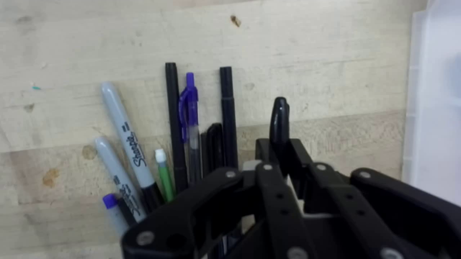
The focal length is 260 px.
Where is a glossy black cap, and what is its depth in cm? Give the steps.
Location: (279, 121)
Edges: (279, 97), (279, 151)
Span in pixels = 151 - 97 = 54 px
True span ≈ 3.3 cm
Distance from the camera = focal length · true span / span in pixels = 260 · 3.3 / 54 = 15.9 cm
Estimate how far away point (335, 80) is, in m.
0.205
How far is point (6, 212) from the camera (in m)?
0.222
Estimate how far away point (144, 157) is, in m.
0.214
